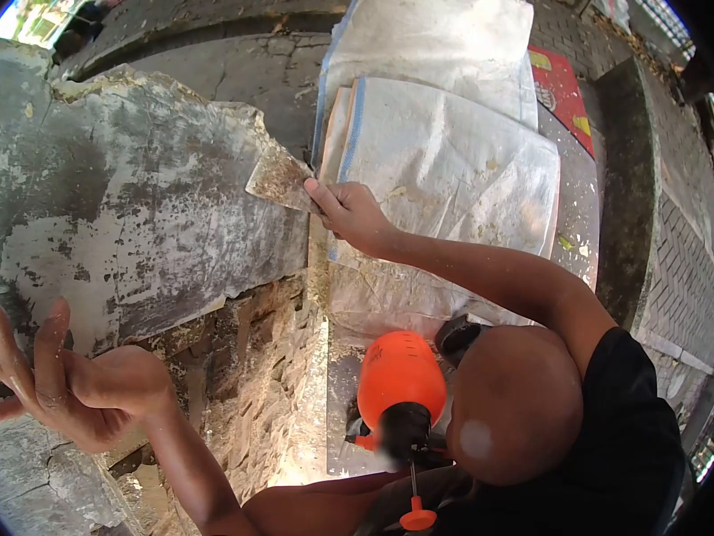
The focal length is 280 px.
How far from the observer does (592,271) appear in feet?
1.544

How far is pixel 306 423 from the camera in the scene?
1.270m

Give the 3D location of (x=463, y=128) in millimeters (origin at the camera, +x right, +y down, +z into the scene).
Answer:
(200, -257, 434)

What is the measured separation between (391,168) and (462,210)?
149mm

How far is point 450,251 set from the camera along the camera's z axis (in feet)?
0.982

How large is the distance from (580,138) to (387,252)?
1.950ft

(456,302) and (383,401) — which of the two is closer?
(383,401)

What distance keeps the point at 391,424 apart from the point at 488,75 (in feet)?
2.225

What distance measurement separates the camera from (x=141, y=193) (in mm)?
134

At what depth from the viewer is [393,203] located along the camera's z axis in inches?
19.34

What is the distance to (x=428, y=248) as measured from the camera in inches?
12.27

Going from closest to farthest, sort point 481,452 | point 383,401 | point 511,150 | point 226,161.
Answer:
point 481,452, point 226,161, point 383,401, point 511,150

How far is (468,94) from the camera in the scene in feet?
1.498

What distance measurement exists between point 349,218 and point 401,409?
251mm

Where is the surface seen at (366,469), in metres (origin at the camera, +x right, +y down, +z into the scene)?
(0.033, 0.521, 0.575)

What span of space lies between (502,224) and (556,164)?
0.192 metres

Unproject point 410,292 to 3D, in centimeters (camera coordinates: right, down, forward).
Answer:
(10.6, 4.8, 54.1)

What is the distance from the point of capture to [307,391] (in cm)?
125.0

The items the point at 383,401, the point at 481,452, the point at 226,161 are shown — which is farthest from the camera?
the point at 383,401

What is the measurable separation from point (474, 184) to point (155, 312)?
502 millimetres

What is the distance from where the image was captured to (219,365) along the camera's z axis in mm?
342

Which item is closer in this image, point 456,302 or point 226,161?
point 226,161
